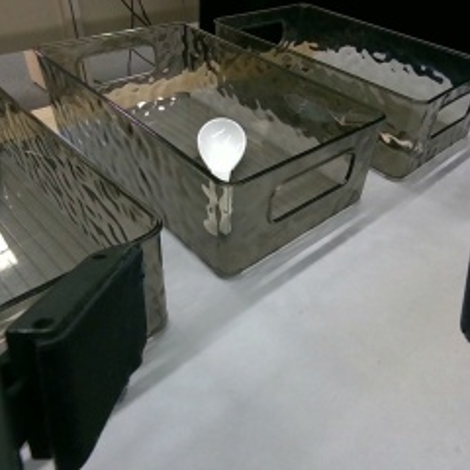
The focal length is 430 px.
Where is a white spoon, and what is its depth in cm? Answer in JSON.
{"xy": [222, 136], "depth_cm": 37.6}
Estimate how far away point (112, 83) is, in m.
0.42
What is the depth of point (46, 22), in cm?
125.0
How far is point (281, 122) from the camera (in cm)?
39.1
